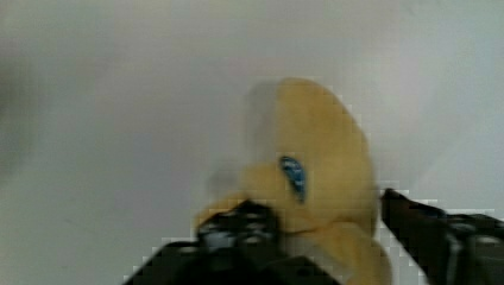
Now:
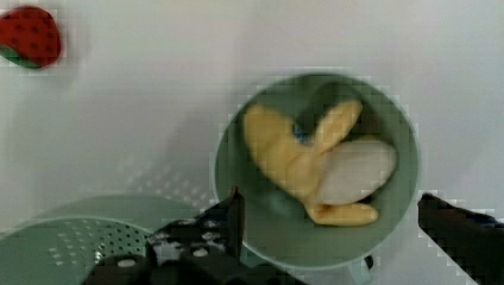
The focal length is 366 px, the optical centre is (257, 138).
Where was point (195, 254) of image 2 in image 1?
on the gripper
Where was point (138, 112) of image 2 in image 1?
out of view
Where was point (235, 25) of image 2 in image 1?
out of view
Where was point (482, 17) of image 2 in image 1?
out of view
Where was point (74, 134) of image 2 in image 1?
out of view
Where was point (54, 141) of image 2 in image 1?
out of view
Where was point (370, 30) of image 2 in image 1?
out of view
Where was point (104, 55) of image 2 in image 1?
out of view
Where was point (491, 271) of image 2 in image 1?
on the gripper
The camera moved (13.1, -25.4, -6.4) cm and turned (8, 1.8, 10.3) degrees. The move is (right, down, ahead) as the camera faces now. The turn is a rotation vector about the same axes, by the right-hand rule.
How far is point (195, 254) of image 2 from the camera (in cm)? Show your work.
Same point in image 1: it moves with the camera, so can't triangulate
Depth ~ 10.1 cm
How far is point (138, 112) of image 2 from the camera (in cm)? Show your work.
Same point in image 1: out of view, so can't triangulate
Depth ~ 29.4 cm
